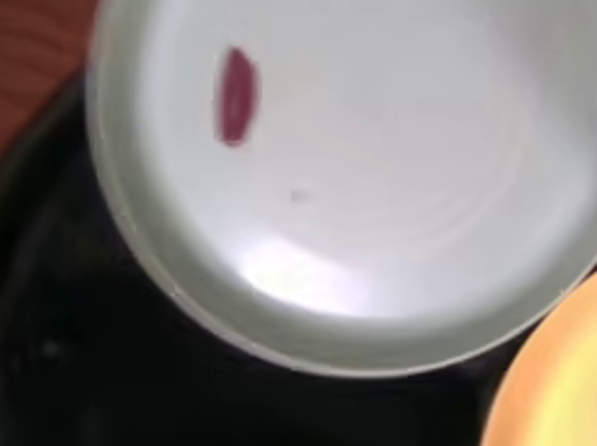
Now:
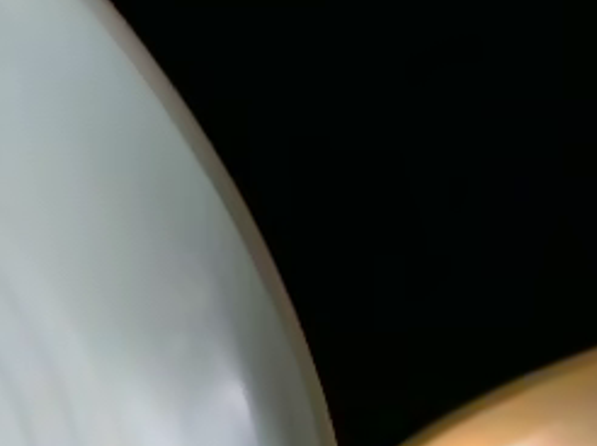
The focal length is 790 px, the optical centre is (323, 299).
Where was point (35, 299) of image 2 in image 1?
[437, 212]
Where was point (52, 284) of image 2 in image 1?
[445, 206]
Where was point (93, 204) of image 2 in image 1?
[466, 177]
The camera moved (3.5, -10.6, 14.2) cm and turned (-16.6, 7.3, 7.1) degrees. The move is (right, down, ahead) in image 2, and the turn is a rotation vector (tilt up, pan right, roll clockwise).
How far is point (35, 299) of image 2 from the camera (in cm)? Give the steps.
Same point in image 1: (437, 212)
Lens distortion: small
With the camera's turn undone = (437, 212) rotated by (16.6, -7.3, -7.1) degrees = (313, -40)
Disparity in y = -40 - 299 = -339 px
Pixels from centre = -40 - 299 = -339 px
Depth = (focal length * move down - pixels from centre * move ahead) / disparity = (790 * (-10.6) - (-339) * 14.2) / (-339) = (-8374 - (-4813.8)) / (-339) = -3560.2 / (-339) = 10.5 cm
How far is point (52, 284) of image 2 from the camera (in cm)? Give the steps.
Same point in image 1: (445, 206)
Lens distortion: small
With the camera's turn undone = (445, 206) rotated by (16.6, -7.3, -7.1) degrees = (321, -48)
Disparity in y = -48 - 284 = -332 px
Pixels from centre = -48 - 299 = -347 px
Depth = (focal length * move down - pixels from centre * move ahead) / disparity = (790 * (-10.6) - (-347) * 14.2) / (-332) = (-8374 - (-4927.4)) / (-332) = -3446.6 / (-332) = 10.4 cm
